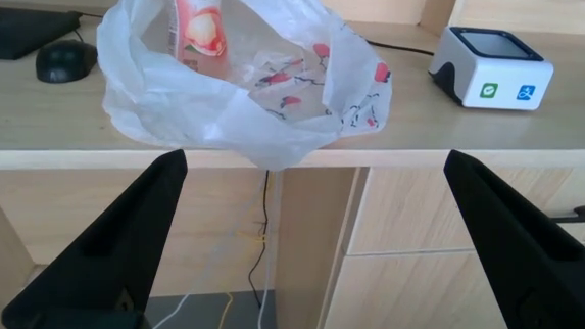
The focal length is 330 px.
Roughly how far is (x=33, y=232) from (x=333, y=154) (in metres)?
1.073

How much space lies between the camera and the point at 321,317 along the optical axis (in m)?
0.506

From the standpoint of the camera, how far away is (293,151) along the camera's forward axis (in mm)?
212

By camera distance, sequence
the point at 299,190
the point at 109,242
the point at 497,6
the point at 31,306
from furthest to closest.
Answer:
the point at 497,6 → the point at 299,190 → the point at 109,242 → the point at 31,306

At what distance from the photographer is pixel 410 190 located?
1.133 ft

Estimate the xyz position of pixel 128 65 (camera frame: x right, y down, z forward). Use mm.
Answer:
(-142, -85, 291)

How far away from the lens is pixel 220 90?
207 mm

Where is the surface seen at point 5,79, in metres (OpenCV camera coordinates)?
(-0.327, -0.097, 0.383)

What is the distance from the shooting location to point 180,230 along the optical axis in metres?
1.018

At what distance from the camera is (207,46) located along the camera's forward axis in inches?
14.29

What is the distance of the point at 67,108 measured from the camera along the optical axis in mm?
336

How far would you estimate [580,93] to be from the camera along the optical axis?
475 millimetres

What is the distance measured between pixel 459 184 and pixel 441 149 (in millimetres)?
214

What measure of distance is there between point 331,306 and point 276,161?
0.327 m

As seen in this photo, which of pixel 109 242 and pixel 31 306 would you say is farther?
pixel 109 242

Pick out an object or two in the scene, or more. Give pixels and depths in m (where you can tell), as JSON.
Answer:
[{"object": "mouse", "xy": [64, 58], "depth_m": 0.388}, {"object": "bag", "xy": [263, 105]}]

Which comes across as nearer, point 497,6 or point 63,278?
point 63,278

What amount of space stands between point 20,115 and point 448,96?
47.4cm
